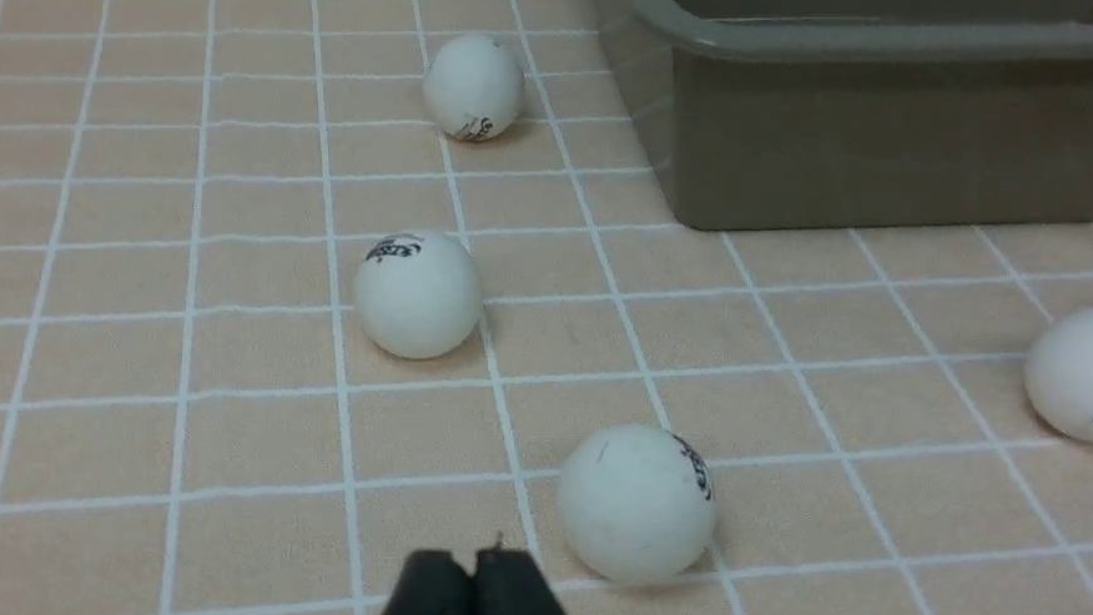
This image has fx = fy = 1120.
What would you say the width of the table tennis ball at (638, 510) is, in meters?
Approximately 0.038 m
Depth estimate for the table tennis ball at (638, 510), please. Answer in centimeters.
Approximately 26.9 cm
